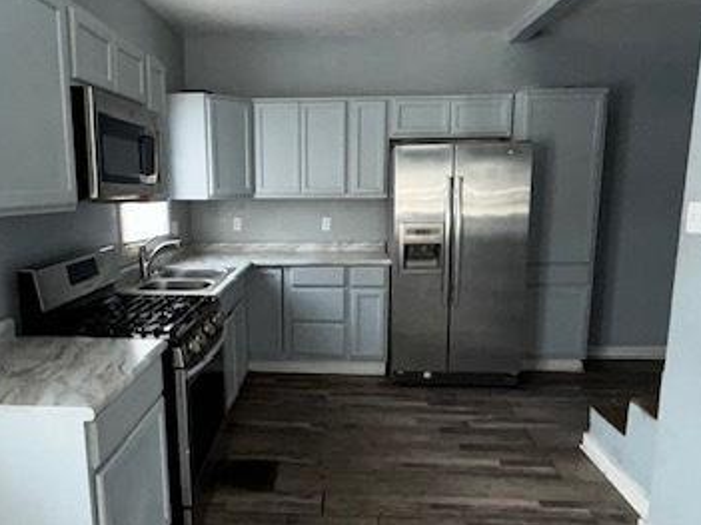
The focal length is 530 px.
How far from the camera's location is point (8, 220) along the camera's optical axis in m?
1.94

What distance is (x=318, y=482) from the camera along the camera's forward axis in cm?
263

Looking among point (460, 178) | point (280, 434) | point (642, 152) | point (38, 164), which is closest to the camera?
point (38, 164)

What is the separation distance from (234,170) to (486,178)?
1.81m

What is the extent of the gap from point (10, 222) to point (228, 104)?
2204mm

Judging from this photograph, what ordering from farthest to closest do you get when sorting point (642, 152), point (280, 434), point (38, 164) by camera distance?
point (642, 152) → point (280, 434) → point (38, 164)

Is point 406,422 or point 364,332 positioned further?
point 364,332

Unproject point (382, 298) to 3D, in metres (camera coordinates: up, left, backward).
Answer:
(-0.28, -0.21, -4.04)

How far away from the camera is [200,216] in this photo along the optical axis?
4.47m

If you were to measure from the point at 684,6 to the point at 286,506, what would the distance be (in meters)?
4.31

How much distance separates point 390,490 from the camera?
2586 millimetres

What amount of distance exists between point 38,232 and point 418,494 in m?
2.10

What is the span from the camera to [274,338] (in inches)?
159

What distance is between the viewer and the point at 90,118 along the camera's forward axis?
188 cm

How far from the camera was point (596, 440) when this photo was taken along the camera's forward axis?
9.85ft

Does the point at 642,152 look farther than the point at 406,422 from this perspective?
Yes

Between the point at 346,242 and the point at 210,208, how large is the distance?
1200 mm

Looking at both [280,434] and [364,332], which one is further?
[364,332]

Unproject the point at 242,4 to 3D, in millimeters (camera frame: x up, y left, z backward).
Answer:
(1708, 737, -3536)

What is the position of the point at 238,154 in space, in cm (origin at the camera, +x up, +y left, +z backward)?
(82, 87, -401)

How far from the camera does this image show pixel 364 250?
4.47 m

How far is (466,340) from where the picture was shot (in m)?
3.97

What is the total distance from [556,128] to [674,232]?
57.1 inches
